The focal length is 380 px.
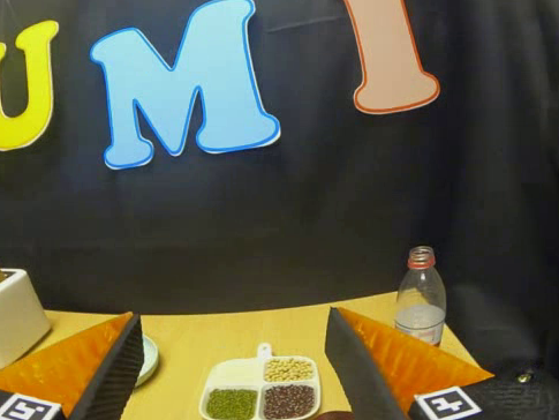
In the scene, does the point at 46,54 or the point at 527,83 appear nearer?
the point at 527,83

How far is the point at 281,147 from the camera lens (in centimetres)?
62.2

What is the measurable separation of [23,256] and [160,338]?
41.5cm

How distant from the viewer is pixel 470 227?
64.0cm

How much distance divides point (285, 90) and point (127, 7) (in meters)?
0.382

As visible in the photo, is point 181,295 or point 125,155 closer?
point 125,155

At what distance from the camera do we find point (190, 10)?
57.6cm

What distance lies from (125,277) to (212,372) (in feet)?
1.057

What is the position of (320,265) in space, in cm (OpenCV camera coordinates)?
(7.9, 12.0, 68.4)

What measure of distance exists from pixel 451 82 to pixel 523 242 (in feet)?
1.184

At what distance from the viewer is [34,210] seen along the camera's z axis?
27.34 inches

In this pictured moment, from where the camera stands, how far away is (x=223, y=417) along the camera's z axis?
425 millimetres

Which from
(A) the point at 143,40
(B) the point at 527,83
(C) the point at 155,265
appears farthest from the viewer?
(C) the point at 155,265

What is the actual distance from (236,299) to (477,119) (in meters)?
0.592

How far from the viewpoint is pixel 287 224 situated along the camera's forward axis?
2.180 ft

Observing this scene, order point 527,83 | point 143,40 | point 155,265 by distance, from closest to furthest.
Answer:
point 527,83, point 143,40, point 155,265

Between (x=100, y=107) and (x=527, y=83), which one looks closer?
(x=527, y=83)

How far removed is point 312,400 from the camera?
445 mm

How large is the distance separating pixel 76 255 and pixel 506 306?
0.910m

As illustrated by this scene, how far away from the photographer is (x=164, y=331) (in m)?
0.669

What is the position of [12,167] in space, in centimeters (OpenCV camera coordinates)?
(-60.2, -9.0, 67.2)

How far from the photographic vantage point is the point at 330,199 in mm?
646

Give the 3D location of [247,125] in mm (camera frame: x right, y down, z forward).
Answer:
(-54, -164, 615)
